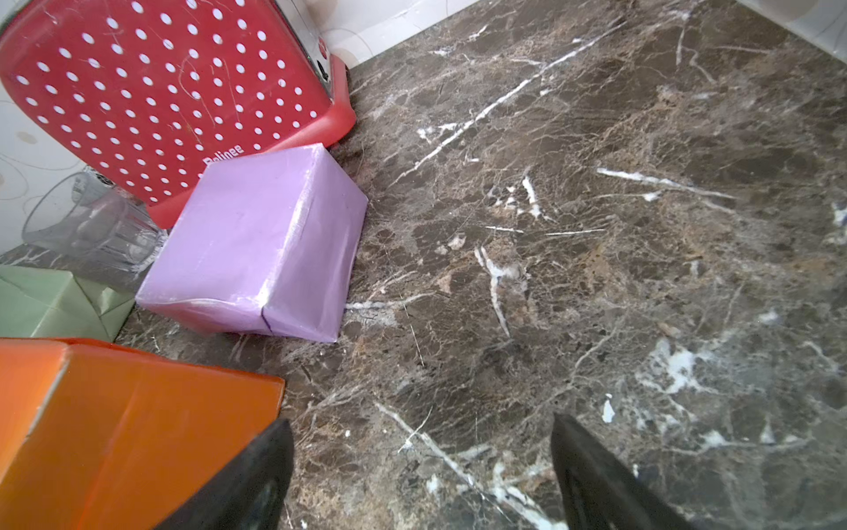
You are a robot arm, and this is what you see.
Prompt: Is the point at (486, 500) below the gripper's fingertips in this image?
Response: Yes.

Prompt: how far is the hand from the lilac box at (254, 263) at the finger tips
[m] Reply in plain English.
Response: Looks like 0.163 meters.

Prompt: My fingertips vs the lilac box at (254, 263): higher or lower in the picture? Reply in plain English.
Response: The fingertips are lower in the picture.

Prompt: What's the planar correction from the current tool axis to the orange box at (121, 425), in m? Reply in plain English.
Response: The gripper should go 0.144 meters left and 0.041 meters down.

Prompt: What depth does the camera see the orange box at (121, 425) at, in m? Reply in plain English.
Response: Estimated at 0.142 meters.

